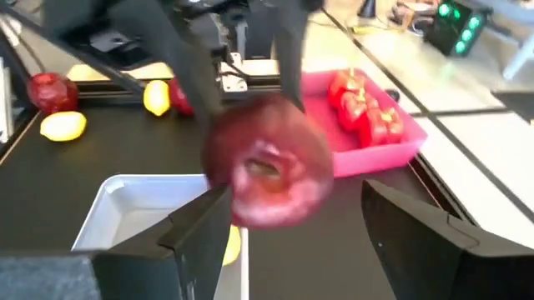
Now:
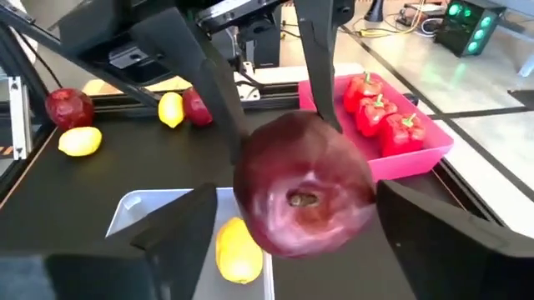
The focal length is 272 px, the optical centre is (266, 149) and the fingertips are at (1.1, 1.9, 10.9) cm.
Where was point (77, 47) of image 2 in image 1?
[58, 30]
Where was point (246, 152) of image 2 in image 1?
[213, 126]
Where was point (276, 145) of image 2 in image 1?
[241, 120]
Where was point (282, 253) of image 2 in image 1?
[243, 222]
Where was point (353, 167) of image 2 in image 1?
[311, 141]
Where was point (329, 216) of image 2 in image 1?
[287, 187]
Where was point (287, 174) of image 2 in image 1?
[246, 144]
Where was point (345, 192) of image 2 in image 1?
[302, 164]
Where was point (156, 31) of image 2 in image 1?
[132, 13]
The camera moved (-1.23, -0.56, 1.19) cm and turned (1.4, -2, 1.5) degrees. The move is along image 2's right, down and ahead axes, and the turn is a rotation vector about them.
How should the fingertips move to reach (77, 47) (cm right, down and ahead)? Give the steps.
Match in image 1: (58, 30)
Lens distortion: small
With the camera's turn undone = (58, 30) rotated by (-1.4, 2, -1.5) degrees = (72, 46)
Shift in x = 72 - 77 = -5 px, too small to triangulate
Depth by eye ~ 13.6 cm
Right of the camera = (x - centre x) * depth / focal length = (77 - 266) * 13.6 / 272 = -9.5 cm
Down from the camera = (y - centre y) * depth / focal length = (47 - 149) * 13.6 / 272 = -5.1 cm
From the fingertips = (right, down, depth) - fingertips = (-9.5, -5.1, 13.6) - (1.1, 1.9, 10.9) = (-10.6, -7.0, 2.7) cm
Between the fingers? no
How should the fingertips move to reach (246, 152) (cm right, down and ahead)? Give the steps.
Match in image 1: (213, 126)
Lens distortion: small
With the camera's turn undone = (213, 126) rotated by (-1.4, 2, -1.5) degrees = (222, 134)
Shift in x = 222 - 246 = -24 px
Pixels from centre = 222 - 266 = -44 px
Depth = (focal length * move right - pixels from centre * move ahead) / shift = (272 * (-1.23) - (-44) * 1.19) / (-24) = (-334.56 - (-52.36)) / (-24) = -282.2 / (-24) = 11.8 cm
Right of the camera = (x - centre x) * depth / focal length = (246 - 266) * 11.8 / 272 = -0.9 cm
Down from the camera = (y - centre y) * depth / focal length = (152 - 149) * 11.8 / 272 = 0.1 cm
From the fingertips = (right, down, depth) - fingertips = (-0.9, 0.1, 11.8) - (1.1, 1.9, 10.9) = (-2.0, -1.8, 0.9) cm
Between the fingers? maybe
